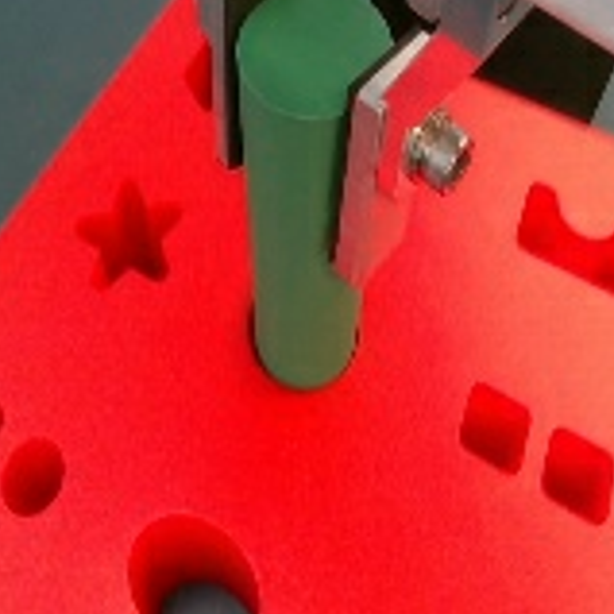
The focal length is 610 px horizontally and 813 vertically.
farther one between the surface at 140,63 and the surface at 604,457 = surface at 140,63
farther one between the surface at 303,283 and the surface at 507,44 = surface at 507,44
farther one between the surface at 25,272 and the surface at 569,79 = surface at 569,79
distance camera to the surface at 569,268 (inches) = 8.9
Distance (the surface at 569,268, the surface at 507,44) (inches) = 4.3
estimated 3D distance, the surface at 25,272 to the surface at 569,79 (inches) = 9.9
